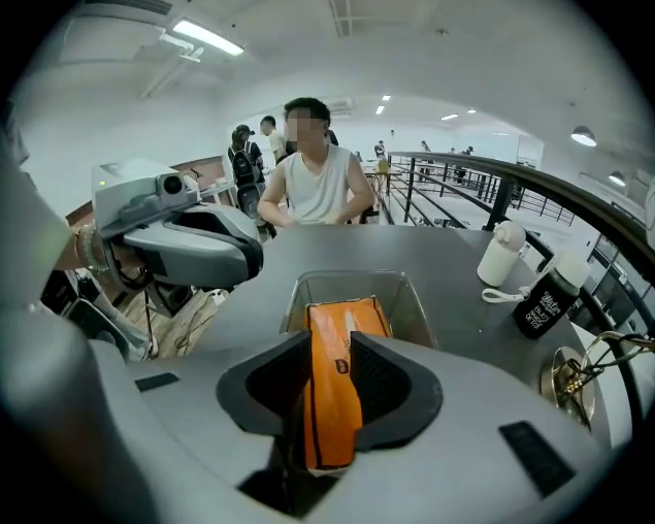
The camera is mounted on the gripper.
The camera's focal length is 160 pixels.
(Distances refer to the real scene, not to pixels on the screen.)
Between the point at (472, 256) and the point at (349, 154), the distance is 65.9 cm.
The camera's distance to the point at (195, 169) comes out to 233.7 cm.
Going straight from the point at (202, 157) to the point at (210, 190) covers 98.5 cm.
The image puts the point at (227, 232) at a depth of 9.3 cm.
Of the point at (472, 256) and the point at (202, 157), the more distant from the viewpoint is the point at (202, 157).
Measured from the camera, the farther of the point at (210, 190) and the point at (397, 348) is the point at (210, 190).
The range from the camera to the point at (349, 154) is 65.1 cm.
